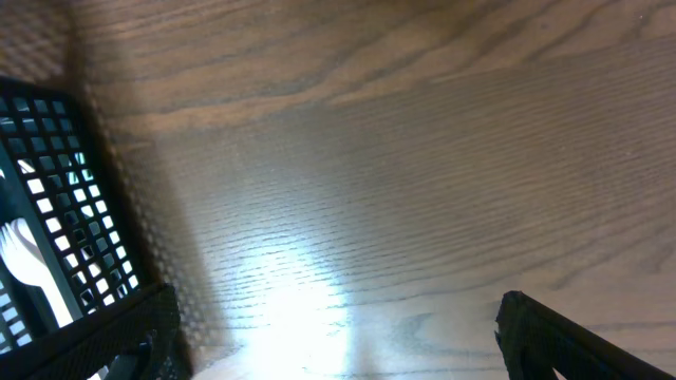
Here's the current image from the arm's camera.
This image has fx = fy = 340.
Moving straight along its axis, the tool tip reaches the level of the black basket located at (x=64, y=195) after 121 mm.
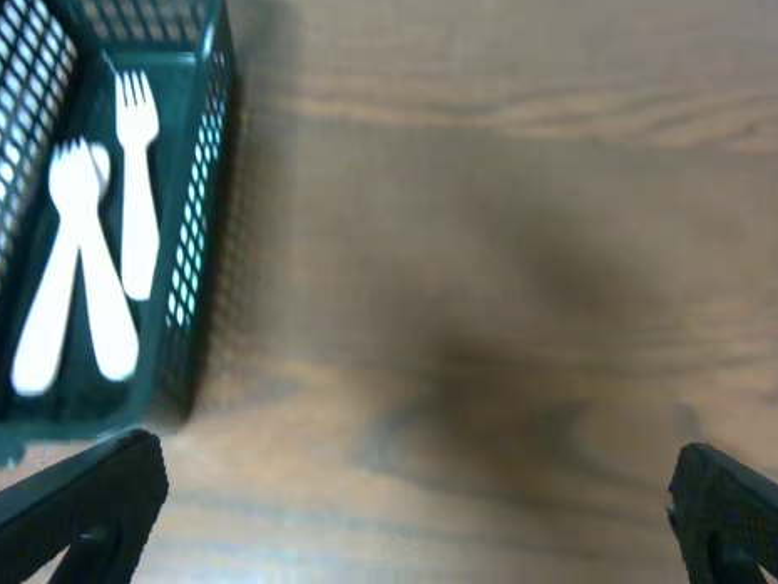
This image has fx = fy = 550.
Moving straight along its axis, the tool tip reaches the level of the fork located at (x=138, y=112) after 289 mm.
